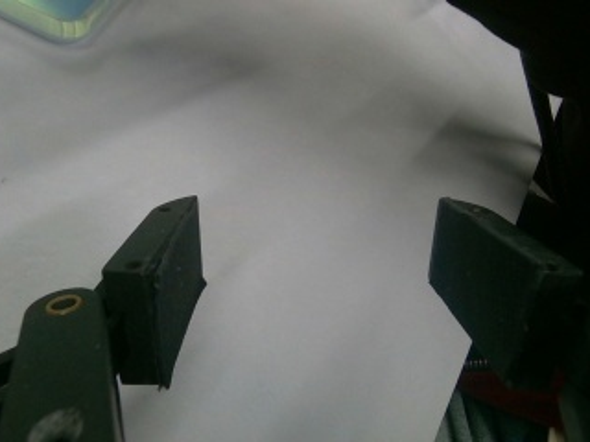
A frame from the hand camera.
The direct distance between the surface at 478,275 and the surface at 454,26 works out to 34.7cm.
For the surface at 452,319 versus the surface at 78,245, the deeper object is the surface at 452,319.
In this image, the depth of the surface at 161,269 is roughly 7.0cm.
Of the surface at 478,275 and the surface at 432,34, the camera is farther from the surface at 432,34.
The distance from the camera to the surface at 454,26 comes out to 36.2cm.
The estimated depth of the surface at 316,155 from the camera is 20.8cm.
